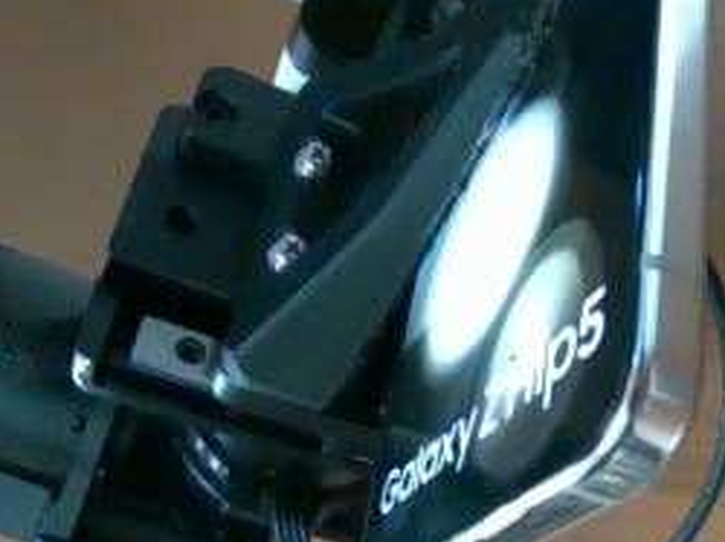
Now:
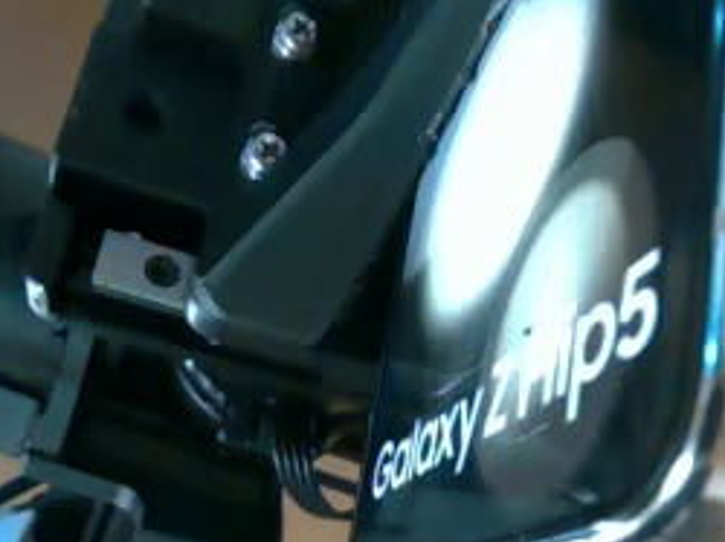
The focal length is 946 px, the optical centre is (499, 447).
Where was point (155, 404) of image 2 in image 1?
[155, 494]
